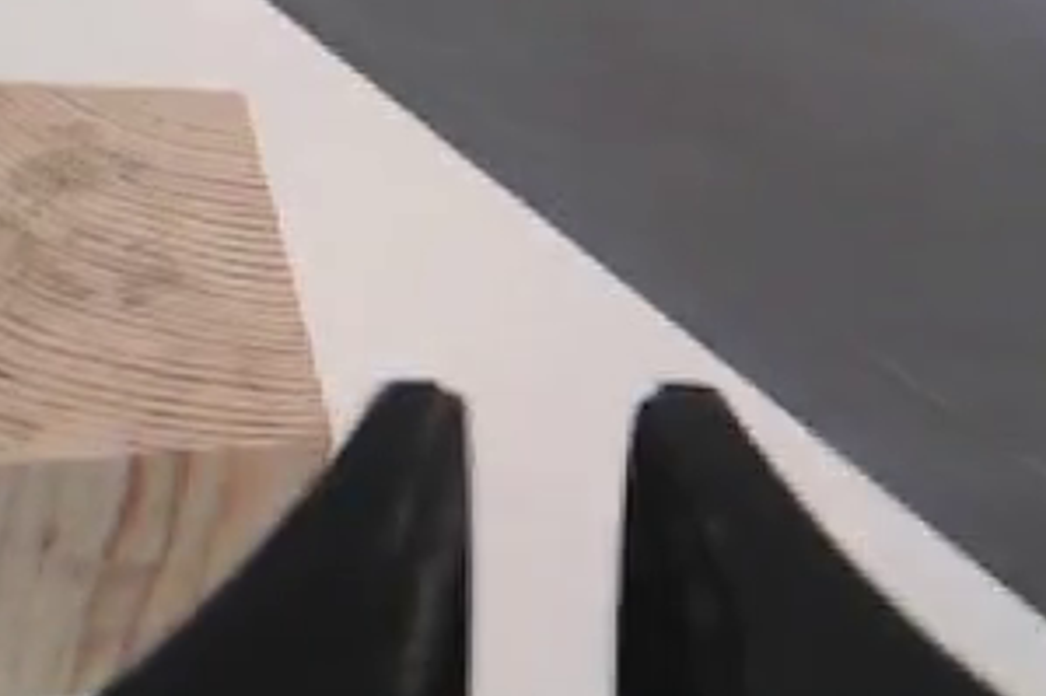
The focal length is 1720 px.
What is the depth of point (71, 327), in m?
0.27
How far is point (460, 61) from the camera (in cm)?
106.9
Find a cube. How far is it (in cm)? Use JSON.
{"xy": [36, 393], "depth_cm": 26.3}
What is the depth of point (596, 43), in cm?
100.3
